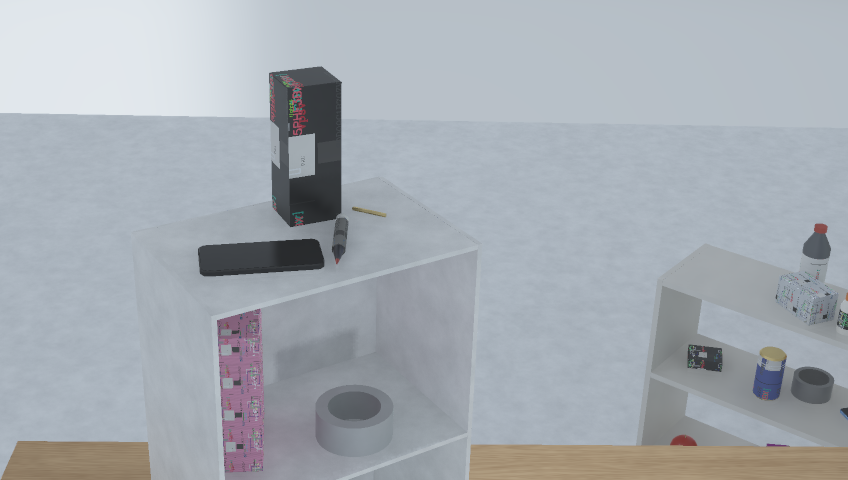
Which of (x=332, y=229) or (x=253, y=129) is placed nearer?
(x=332, y=229)

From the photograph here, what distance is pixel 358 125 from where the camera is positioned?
20.402ft

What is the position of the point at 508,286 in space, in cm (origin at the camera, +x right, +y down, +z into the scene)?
(32.4, 17.8, 472.8)

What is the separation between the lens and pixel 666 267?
16.118 ft

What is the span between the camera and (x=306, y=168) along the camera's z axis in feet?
5.44

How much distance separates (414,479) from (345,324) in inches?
10.81

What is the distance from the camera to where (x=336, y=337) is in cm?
192.3

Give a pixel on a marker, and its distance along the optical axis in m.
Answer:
[340, 236], 1.623 m

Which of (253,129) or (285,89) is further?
(253,129)

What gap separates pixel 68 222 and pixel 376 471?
11.069 ft

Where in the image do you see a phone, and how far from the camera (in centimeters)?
(260, 257), 158.3 centimeters

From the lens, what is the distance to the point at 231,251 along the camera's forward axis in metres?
1.60

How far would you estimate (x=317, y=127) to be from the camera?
163.9cm

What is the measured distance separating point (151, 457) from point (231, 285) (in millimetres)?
413

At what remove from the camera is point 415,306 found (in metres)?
1.84

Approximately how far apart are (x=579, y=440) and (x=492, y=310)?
2.756 feet

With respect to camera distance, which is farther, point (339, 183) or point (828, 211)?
point (828, 211)

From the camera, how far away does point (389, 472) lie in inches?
80.09

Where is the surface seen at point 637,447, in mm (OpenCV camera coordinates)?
(398, 387, 2297)
